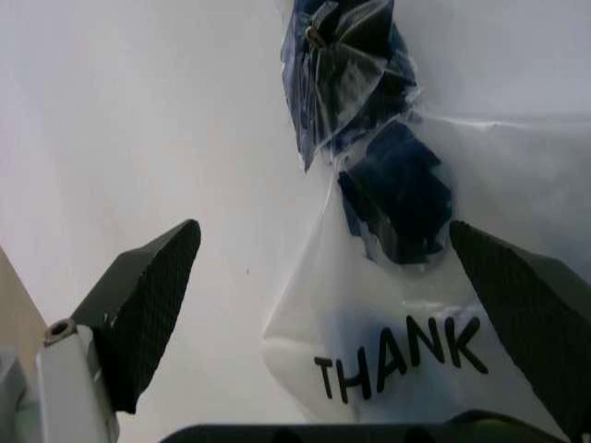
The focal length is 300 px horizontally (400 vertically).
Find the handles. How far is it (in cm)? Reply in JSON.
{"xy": [355, 65], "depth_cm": 11.4}
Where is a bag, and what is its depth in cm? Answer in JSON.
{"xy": [406, 314], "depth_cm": 14.6}
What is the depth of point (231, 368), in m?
0.281
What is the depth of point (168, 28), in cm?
19.7
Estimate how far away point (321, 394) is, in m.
0.201
